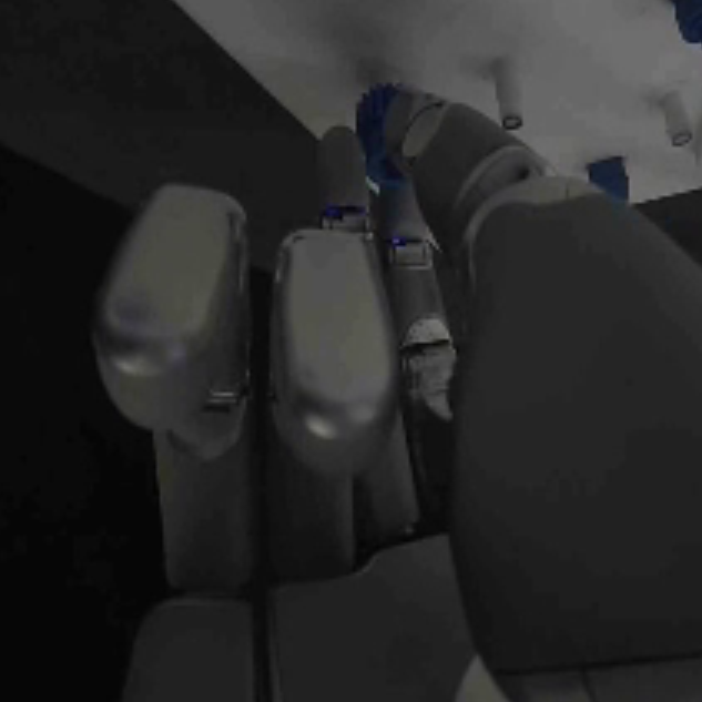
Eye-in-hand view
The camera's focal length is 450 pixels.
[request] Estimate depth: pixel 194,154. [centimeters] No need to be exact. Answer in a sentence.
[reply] In this image, the depth of pixel 194,154 is roughly 18 centimeters.
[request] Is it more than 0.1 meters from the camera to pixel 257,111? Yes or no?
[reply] Yes.
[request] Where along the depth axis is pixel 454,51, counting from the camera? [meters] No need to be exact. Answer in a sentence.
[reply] The distance between the lens and pixel 454,51 is 0.12 meters.
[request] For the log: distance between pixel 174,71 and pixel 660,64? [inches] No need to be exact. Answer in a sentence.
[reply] In the real scene, pixel 174,71 and pixel 660,64 are separated by 7 inches, point to point.
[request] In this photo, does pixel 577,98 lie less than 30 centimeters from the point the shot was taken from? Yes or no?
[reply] Yes.
